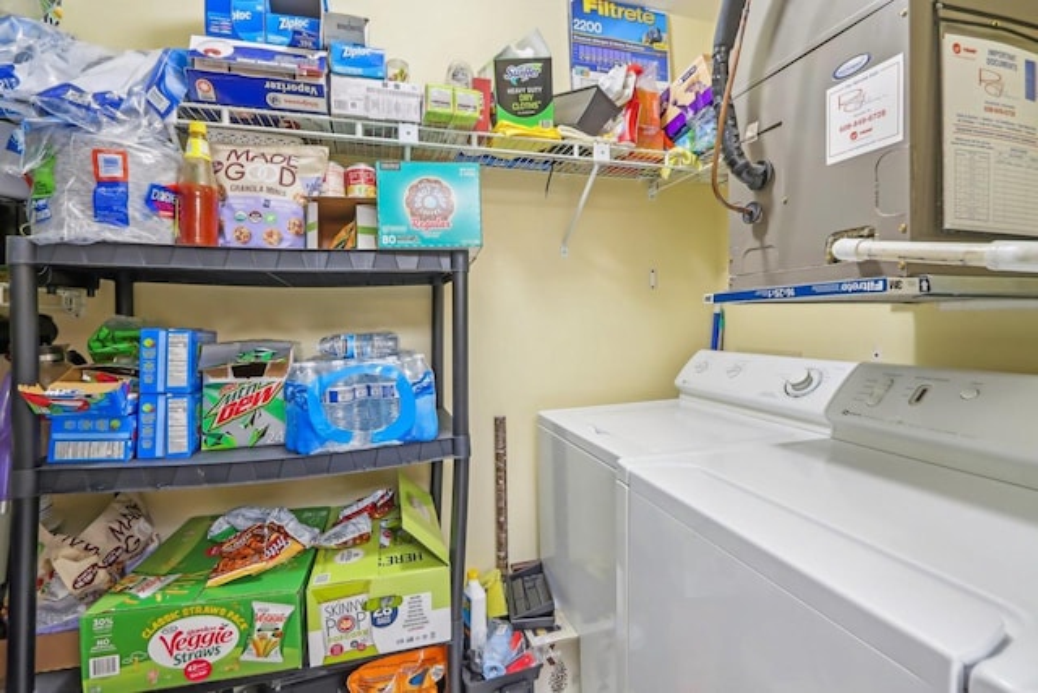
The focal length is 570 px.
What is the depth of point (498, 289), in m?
1.72
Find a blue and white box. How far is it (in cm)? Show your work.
Location: (257, 75)
Opposite edges: (188, 67), (326, 85)
Apparent size = sqrt((326 - 188)^2 + (85 - 67)^2) = 139 px
Physical size ≈ 29.9 cm
Depth = focal length * physical size / apparent size = 570 * 29.9 / 139 = 122.6 cm
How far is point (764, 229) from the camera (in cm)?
110.6
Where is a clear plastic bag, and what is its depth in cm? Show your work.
Location: (101, 184)
Opposite edges: (25, 171), (174, 192)
Apparent size = sqrt((174 - 25)^2 + (192 - 171)^2) = 150 px
Physical size ≈ 29.1 cm
Depth = focal length * physical size / apparent size = 570 * 29.1 / 150 = 110.6 cm
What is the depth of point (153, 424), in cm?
112.5
